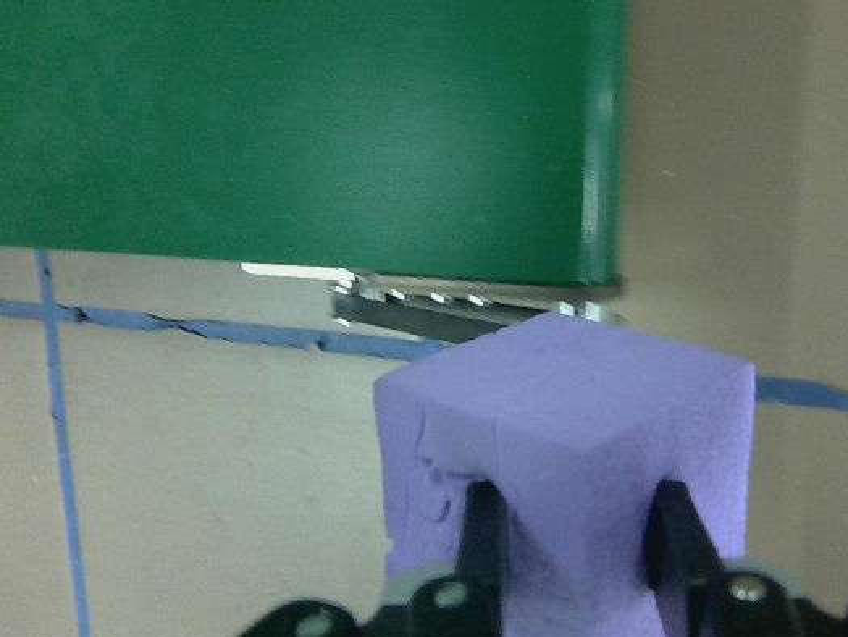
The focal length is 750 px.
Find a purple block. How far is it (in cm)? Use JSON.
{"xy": [575, 413], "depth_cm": 14.6}
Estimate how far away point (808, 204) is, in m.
0.261
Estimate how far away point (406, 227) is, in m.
0.237
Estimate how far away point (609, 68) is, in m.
0.213
